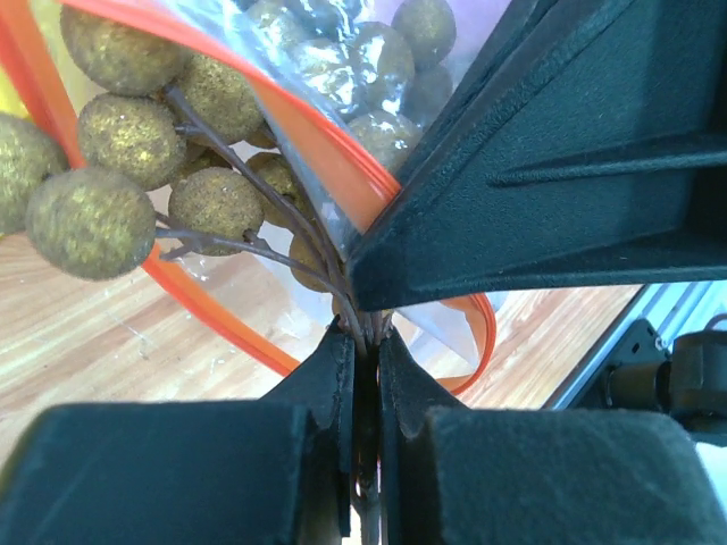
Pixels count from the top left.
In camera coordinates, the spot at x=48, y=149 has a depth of 9 cm.
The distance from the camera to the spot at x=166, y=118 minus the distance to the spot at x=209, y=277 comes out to -25 cm.
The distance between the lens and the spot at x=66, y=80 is 9 cm.
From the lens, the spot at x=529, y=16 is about 8 cm away.
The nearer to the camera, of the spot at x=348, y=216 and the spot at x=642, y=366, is the spot at x=348, y=216.
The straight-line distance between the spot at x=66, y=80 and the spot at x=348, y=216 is 6 cm.
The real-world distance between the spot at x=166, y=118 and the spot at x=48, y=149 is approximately 2 cm.
